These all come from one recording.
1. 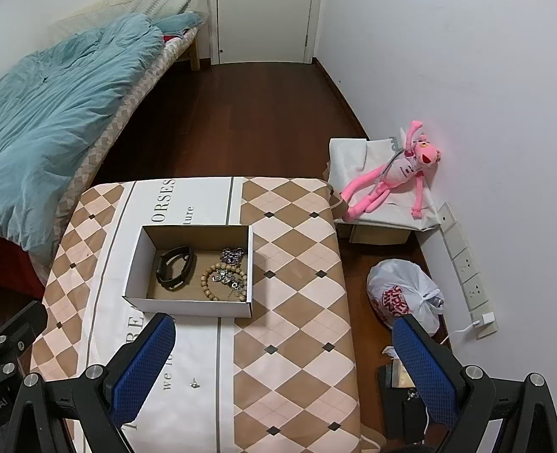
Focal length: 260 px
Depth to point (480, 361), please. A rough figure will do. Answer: 52 centimeters
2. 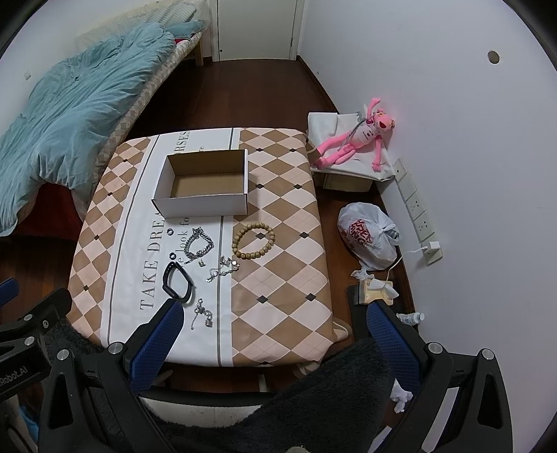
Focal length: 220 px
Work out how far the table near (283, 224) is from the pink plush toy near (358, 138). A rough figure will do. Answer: 69 centimeters
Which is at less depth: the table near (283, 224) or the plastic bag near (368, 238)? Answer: the table
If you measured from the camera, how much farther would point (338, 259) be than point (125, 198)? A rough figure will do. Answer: 46 centimeters
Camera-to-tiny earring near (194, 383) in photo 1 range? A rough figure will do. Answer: 31 centimeters
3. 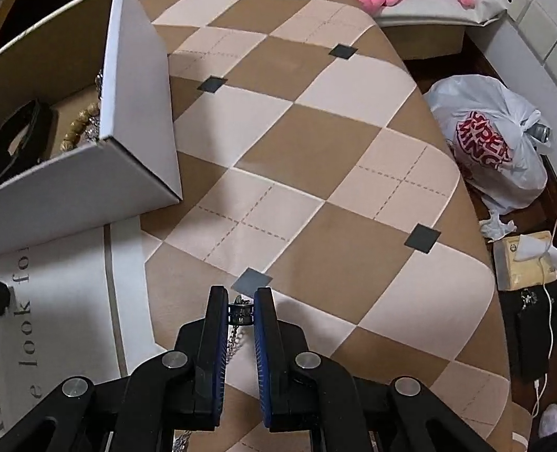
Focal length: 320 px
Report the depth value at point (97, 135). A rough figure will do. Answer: 18 centimeters
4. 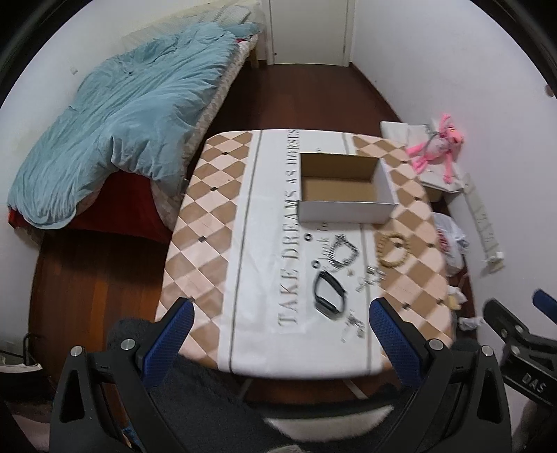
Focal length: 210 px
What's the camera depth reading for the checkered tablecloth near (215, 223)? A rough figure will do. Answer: 41 centimeters
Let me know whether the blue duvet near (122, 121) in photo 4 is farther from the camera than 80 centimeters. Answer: no
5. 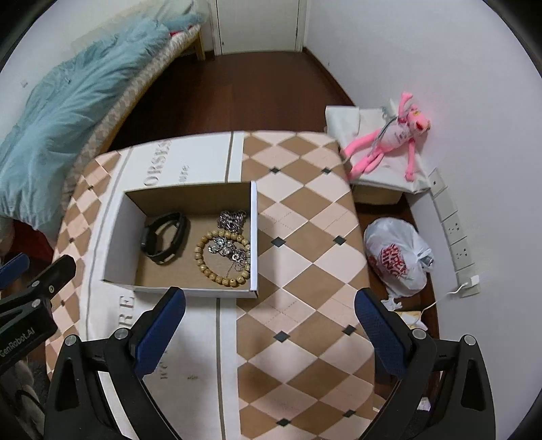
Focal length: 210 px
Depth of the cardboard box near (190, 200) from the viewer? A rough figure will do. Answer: 25 centimeters
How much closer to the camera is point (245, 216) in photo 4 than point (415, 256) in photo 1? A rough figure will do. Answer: 50 centimeters
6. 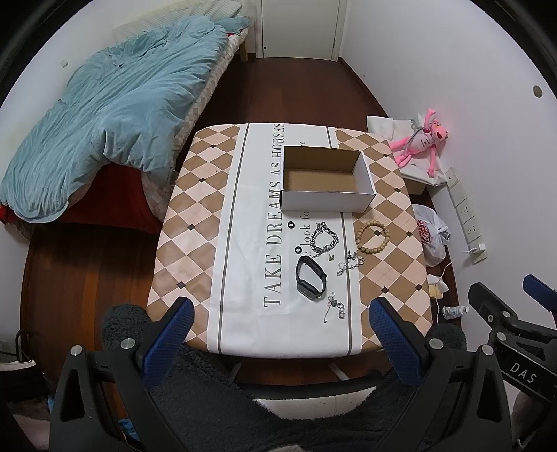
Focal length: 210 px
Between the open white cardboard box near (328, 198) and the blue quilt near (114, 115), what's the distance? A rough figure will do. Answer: 57 centimeters
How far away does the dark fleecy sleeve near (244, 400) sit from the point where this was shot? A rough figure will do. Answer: 27 centimeters
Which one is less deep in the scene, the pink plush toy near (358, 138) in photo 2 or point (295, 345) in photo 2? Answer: point (295, 345) in photo 2
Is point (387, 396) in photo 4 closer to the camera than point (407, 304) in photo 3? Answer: no
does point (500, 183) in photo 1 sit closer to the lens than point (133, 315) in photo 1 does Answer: no
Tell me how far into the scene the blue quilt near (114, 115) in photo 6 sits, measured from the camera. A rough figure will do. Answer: 36 centimeters
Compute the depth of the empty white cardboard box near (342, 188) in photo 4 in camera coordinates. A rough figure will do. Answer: 44 centimeters
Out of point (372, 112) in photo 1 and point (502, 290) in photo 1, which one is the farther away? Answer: point (372, 112) in photo 1
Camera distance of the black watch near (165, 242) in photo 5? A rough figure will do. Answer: 27 centimeters
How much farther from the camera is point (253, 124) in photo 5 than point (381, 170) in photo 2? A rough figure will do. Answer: 15 centimeters
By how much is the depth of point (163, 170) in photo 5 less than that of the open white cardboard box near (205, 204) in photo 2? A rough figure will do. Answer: 7 centimeters
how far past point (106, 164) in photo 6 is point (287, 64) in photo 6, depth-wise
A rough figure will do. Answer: 130 centimeters
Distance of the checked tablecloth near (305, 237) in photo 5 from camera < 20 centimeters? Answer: no
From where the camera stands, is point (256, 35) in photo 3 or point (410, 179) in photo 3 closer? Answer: point (410, 179) in photo 3
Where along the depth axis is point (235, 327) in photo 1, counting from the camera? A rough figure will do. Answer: 36 centimeters
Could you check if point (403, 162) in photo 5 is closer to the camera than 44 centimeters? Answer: no
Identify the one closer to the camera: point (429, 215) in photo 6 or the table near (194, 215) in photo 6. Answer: the table near (194, 215) in photo 6
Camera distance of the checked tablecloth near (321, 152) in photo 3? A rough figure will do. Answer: 16 centimeters
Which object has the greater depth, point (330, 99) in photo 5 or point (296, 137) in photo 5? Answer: point (330, 99) in photo 5
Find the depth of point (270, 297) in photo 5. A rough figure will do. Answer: 24 centimeters
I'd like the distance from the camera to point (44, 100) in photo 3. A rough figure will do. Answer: 19 centimeters
